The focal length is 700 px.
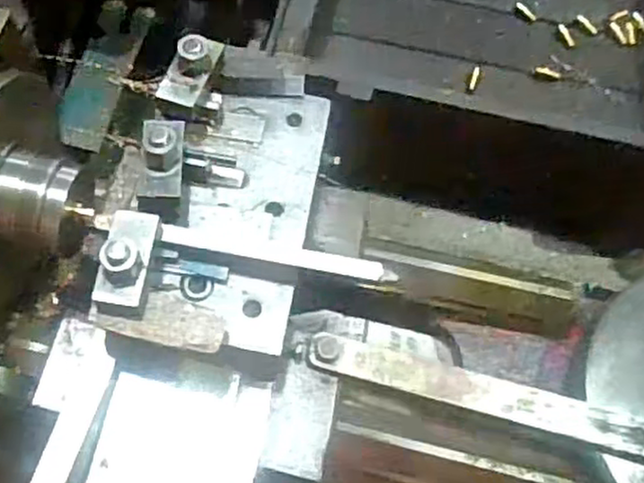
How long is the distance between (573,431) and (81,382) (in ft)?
0.933

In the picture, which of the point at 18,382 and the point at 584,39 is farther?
the point at 584,39

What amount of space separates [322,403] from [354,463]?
10.6 centimetres

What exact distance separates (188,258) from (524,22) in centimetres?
48.6

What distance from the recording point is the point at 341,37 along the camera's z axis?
2.299 feet

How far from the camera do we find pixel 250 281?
0.411m

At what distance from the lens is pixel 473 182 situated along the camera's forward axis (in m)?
0.674

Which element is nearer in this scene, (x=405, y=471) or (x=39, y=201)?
(x=39, y=201)

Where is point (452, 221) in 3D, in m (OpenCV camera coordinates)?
(0.117, -0.022, 0.676)

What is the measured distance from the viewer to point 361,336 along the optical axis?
0.732 m

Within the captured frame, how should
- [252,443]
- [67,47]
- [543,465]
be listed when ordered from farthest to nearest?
[67,47], [543,465], [252,443]

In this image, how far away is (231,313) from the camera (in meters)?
0.404

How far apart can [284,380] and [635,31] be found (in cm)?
52.9

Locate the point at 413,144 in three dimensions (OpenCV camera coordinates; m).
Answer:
(0.083, -0.092, 0.667)

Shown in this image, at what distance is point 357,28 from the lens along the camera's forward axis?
27.86 inches

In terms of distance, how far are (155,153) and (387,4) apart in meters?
0.428

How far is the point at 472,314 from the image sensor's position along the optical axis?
0.508 m

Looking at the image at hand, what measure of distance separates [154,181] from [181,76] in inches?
2.79

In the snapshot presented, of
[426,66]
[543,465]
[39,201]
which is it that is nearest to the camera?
[39,201]

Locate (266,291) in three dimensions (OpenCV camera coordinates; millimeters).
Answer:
(-34, 28, 410)

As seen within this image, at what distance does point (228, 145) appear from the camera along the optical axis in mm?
444

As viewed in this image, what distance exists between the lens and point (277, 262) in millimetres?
410

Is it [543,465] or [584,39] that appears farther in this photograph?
[584,39]
